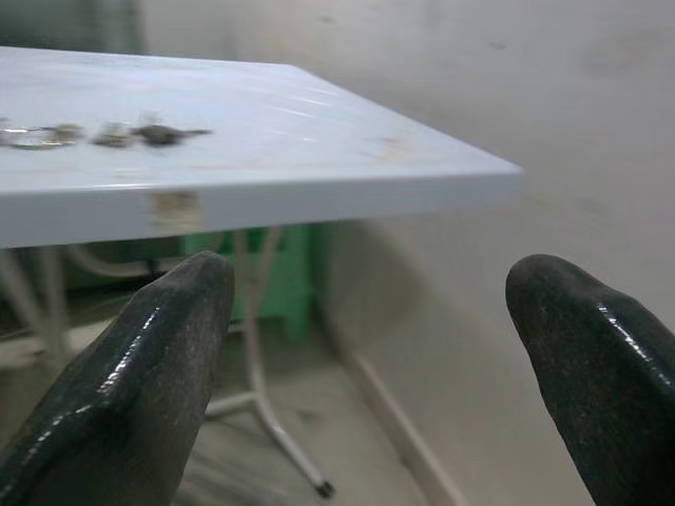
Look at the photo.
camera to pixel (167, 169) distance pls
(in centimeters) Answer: about 33.8 centimeters
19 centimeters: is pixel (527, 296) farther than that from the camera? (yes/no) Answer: no
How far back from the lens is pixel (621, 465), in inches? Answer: about 2.5 inches
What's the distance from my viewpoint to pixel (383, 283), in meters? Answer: about 0.950 meters
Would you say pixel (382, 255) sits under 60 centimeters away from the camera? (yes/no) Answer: no
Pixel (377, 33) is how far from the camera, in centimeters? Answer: about 87.7 centimeters
